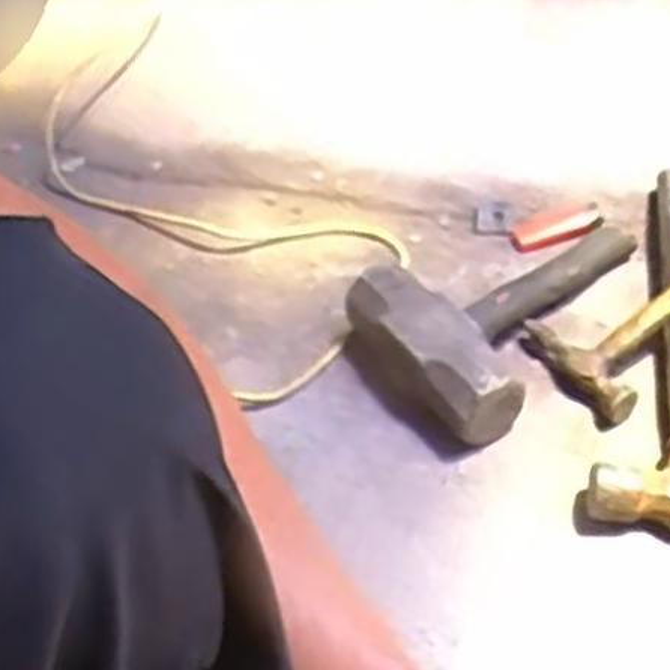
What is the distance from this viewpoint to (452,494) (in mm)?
760

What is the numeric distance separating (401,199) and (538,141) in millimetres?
339

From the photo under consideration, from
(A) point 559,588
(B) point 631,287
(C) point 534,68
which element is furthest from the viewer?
(C) point 534,68

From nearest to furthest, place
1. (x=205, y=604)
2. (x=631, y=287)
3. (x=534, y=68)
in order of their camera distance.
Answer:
(x=205, y=604) < (x=631, y=287) < (x=534, y=68)

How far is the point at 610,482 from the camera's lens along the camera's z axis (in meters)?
0.71

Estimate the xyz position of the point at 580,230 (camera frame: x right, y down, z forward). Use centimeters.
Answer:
(20.8, -8.8, 91.1)

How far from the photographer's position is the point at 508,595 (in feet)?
2.44

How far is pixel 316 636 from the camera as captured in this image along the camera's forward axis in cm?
30.6

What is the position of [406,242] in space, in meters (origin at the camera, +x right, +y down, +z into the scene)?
(0.062, -0.080, 0.943)

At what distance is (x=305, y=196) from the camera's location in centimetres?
98.1

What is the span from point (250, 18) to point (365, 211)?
12.39 inches

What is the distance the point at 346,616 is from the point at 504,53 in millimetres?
955

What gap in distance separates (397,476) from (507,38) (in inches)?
22.61

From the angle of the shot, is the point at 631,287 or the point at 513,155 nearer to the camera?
the point at 631,287

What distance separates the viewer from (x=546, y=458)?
77.1 cm

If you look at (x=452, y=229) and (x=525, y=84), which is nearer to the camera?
(x=452, y=229)

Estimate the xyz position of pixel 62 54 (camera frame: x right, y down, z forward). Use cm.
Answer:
(-29.3, -30.2, 120.0)

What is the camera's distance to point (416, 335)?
0.79 meters

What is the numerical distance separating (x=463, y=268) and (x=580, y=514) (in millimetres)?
262

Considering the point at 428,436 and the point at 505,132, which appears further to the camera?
the point at 505,132

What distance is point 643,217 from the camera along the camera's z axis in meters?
0.91

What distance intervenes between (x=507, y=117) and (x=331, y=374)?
514 mm

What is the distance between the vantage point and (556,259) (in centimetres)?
87.3
